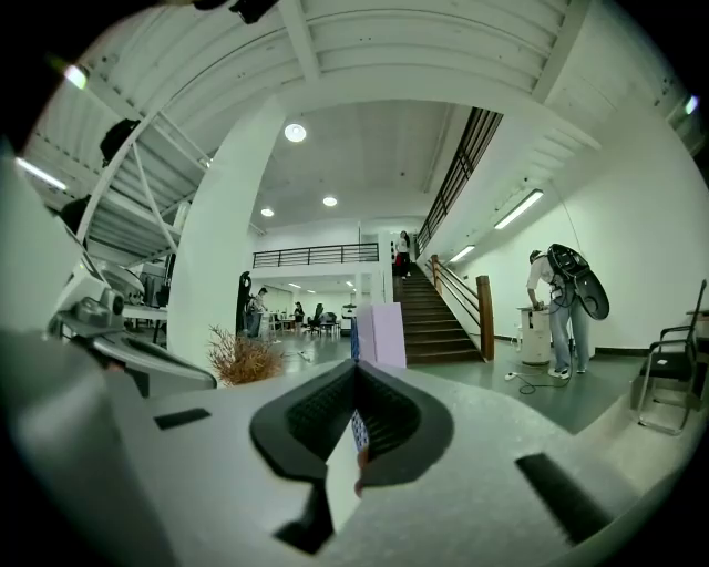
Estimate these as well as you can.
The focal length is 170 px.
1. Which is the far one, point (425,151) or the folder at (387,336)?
point (425,151)
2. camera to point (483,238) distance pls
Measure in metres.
~3.560 m
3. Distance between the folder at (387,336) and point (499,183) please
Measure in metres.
~2.862 m
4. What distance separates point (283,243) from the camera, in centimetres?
~739.6 cm
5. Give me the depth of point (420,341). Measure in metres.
~2.535 m
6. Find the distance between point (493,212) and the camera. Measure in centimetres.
~255.6 cm
